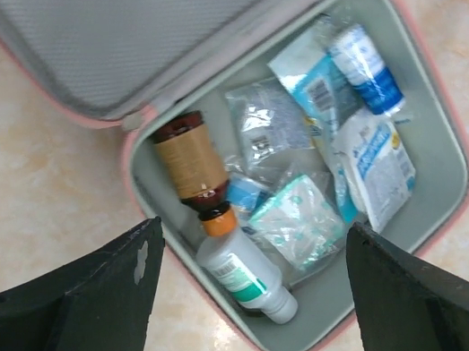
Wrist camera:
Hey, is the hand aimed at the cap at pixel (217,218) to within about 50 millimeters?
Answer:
no
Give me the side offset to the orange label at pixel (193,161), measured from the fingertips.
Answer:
left 4.4 centimeters
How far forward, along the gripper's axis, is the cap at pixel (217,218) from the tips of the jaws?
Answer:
9.6 centimeters
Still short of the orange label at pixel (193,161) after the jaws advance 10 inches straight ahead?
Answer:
no
